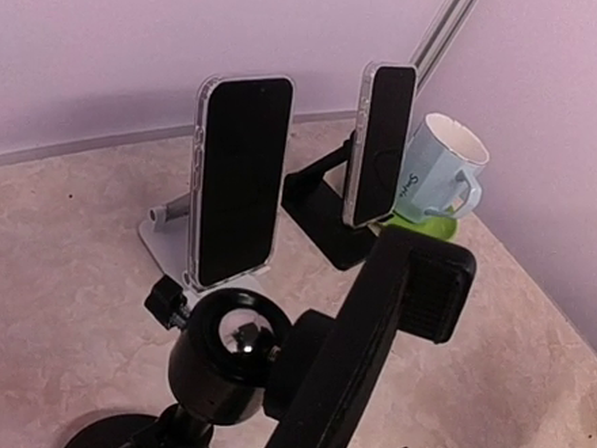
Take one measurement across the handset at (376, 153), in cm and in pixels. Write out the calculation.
Actual span ≈ 14.7 cm
Edge pixels: (364, 225), (392, 65)
Apparent span = √((392 − 364)² + (225 − 65)²) = 162 px
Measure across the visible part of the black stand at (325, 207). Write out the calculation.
Actual span ≈ 10.8 cm
Edge pixels: (316, 162), (339, 269)
Apparent span = √((339 − 316)² + (269 − 162)²) = 109 px
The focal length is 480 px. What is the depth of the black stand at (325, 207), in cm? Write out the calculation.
Distance from the camera = focal length × actual span / apparent span = 480 × 10.8 / 109 = 47.6 cm
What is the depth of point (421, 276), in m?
0.110
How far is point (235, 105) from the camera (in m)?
0.282
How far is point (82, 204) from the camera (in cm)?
38.0
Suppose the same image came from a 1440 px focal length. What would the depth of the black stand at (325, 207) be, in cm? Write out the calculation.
Distance from the camera = focal length × actual span / apparent span = 1440 × 10.8 / 109 = 142.7 cm
